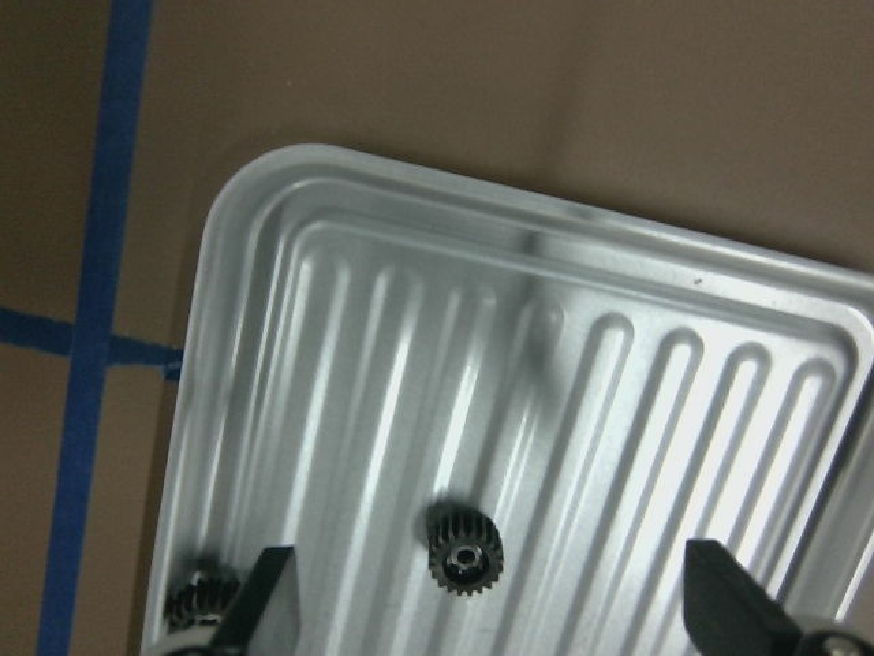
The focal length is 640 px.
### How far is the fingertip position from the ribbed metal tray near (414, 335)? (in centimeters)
Approximately 6.0 cm.

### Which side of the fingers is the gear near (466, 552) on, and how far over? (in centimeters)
Left: 0.4 cm.

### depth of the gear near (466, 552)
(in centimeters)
Approximately 18.3 cm.

